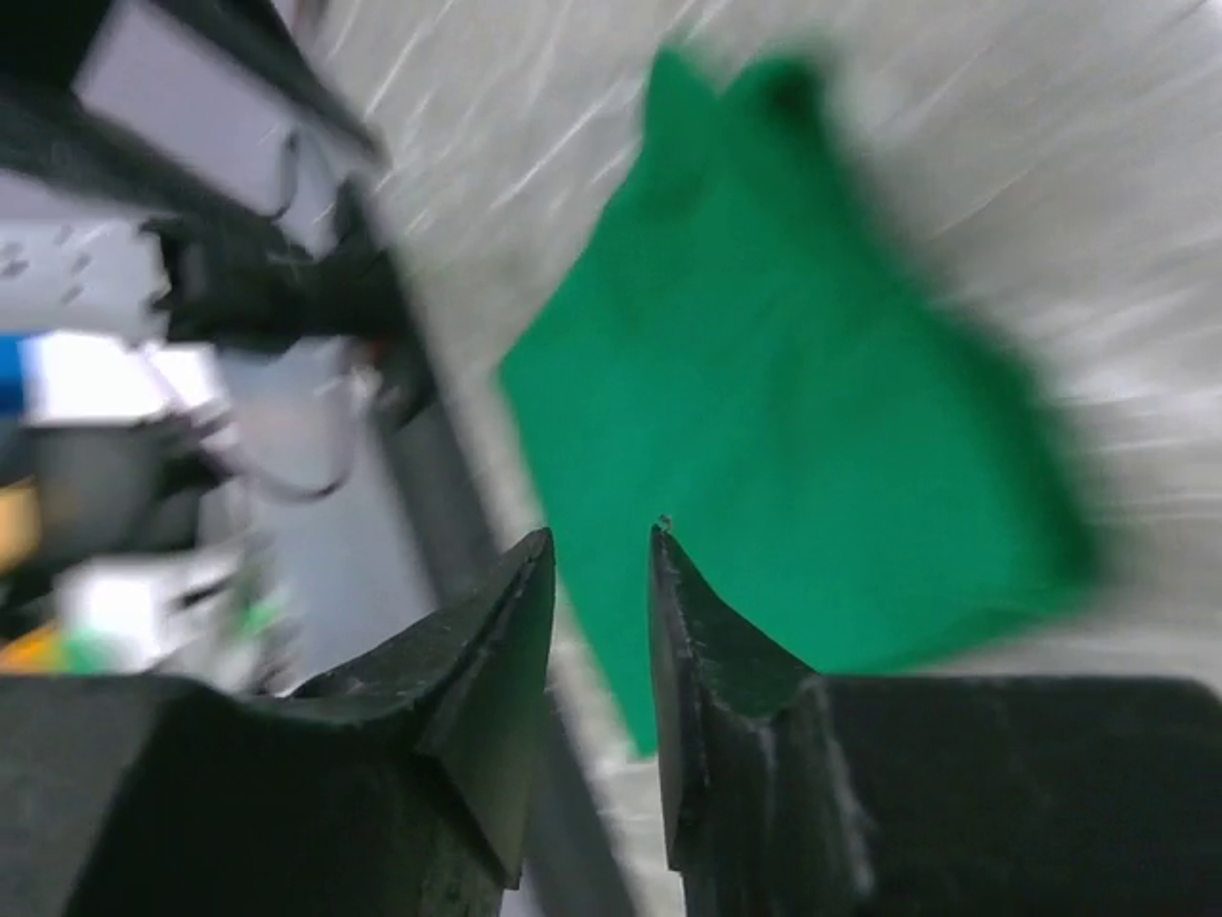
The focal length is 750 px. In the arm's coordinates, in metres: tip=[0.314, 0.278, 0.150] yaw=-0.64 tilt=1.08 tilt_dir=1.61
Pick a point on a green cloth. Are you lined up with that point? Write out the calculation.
Green cloth: at (739, 371)
Where the gripper would land, going straight down: (921, 486)
Offset right in the picture ~ -0.078 m
Offset up in the picture ~ 0.034 m
Picture right, in the arm's axes = (cos(yaw), sin(yaw)) = (cos(-0.64), sin(-0.64)) = (0.802, -0.597)
Picture up, in the arm's axes = (-sin(yaw), cos(yaw)) = (0.597, 0.802)
Move = offset right * picture right + offset up * picture up = -0.078 * (0.802, -0.597) + 0.034 * (0.597, 0.802) = (-0.042, 0.074) m
Target = tip + move = (0.314, 0.278) + (-0.042, 0.074) = (0.272, 0.352) m
Length of the move = sqrt((-0.042)**2 + 0.074**2) = 0.085 m
Lined up (within 0.02 m)? 0.085 >= 0.02, so no
